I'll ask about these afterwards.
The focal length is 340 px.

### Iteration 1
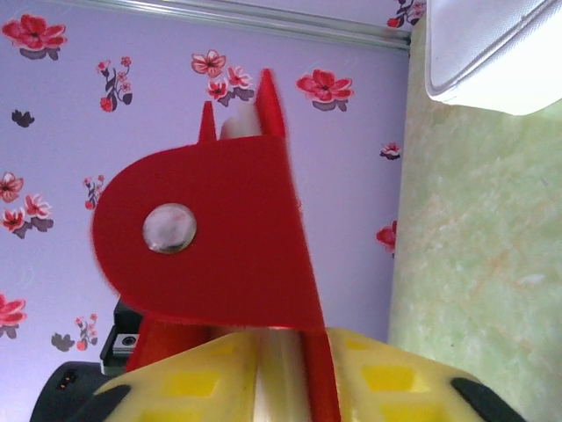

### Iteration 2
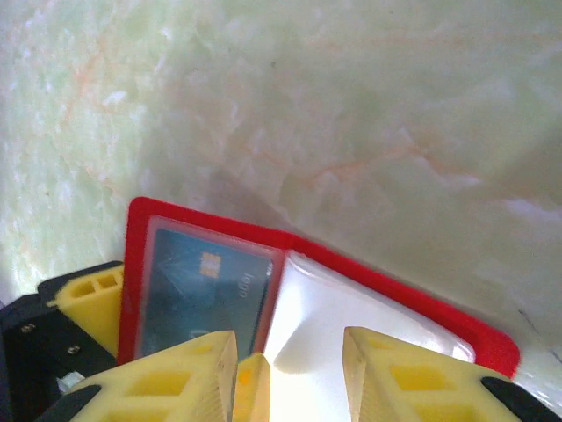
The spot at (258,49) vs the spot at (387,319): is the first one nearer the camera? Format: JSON {"estimate": false}
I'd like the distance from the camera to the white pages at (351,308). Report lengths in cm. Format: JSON {"estimate_cm": 13.0}
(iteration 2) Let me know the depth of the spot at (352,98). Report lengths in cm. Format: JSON {"estimate_cm": 12.6}
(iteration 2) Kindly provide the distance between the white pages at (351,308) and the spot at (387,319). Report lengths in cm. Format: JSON {"estimate_cm": 1.4}
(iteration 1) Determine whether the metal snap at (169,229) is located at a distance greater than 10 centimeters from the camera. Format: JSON {"estimate": false}
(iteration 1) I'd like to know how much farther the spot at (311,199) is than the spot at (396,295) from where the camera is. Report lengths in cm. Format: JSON {"estimate_cm": 11.3}
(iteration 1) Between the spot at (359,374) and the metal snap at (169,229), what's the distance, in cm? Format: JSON {"estimate_cm": 4.7}
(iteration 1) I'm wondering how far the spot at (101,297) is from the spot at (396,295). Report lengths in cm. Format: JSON {"estimate_cm": 53.8}
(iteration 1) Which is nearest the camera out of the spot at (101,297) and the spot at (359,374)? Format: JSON {"estimate": "spot at (359,374)"}
